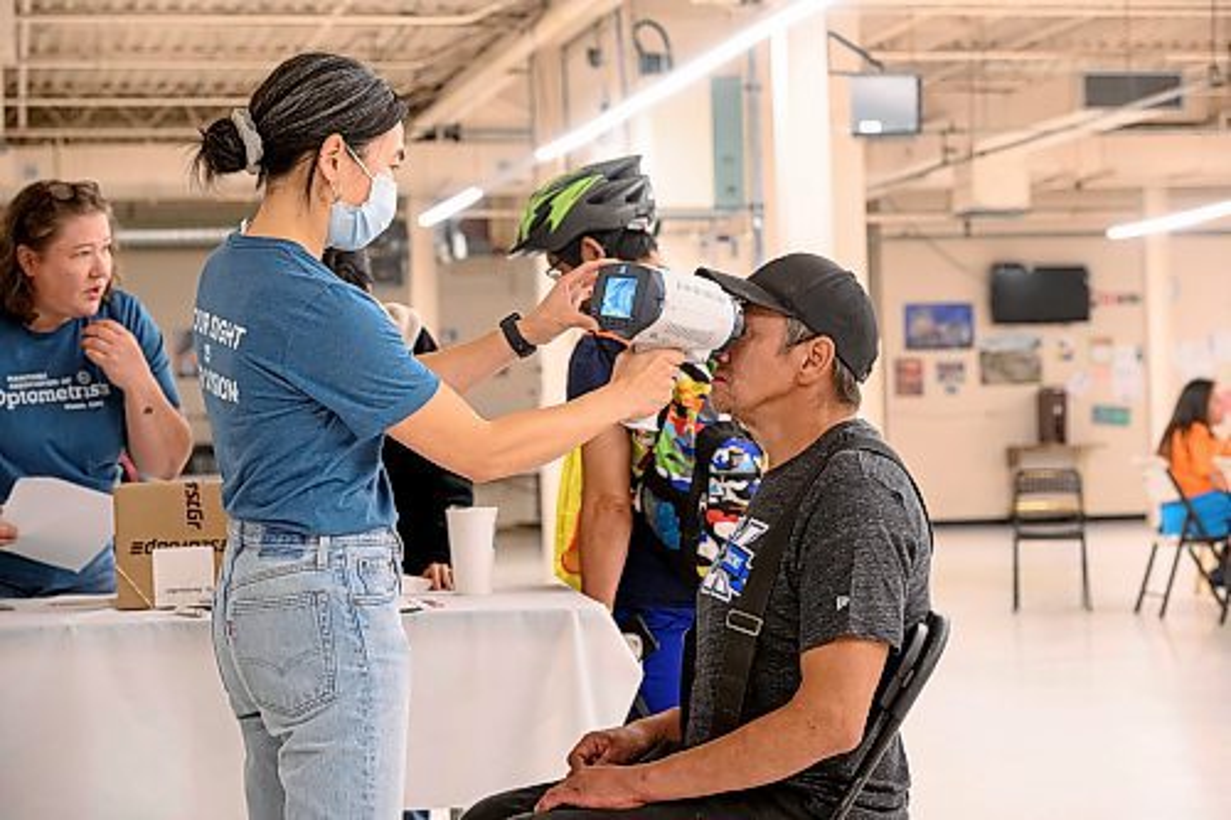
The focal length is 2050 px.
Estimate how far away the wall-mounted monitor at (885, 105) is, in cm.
917.2
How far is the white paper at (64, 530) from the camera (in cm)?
368.8
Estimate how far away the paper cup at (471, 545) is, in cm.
367.2
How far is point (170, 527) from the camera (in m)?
3.48
